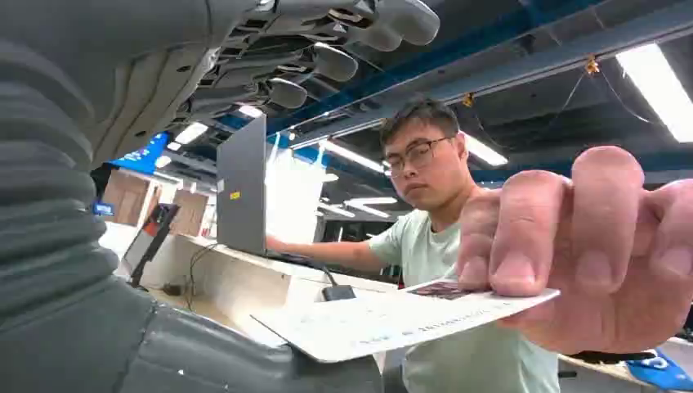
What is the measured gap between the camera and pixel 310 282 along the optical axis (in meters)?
0.532

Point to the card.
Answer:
[392,322]

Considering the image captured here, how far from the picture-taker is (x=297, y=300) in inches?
20.77
